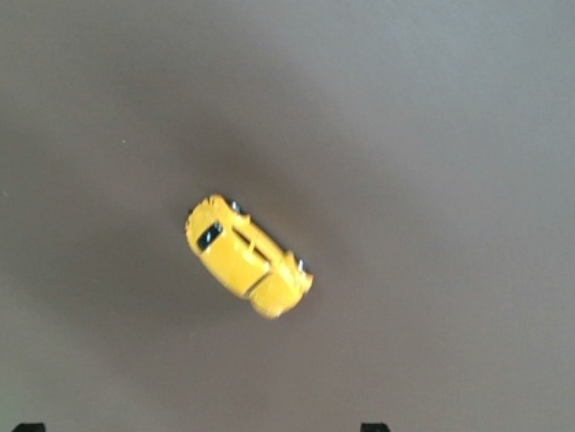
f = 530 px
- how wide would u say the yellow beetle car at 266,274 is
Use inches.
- 1.9 in
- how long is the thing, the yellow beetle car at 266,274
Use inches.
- 4.1 in
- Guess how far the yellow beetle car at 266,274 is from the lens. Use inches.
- 15.2 in
